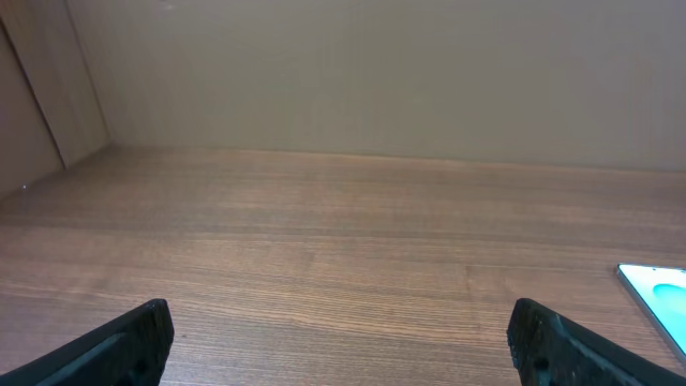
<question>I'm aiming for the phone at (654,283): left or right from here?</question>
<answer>right</answer>
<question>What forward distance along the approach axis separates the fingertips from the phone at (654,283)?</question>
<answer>about 198 mm</answer>
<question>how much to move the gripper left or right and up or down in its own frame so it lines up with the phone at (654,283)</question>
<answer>309 mm right / 158 mm down</answer>
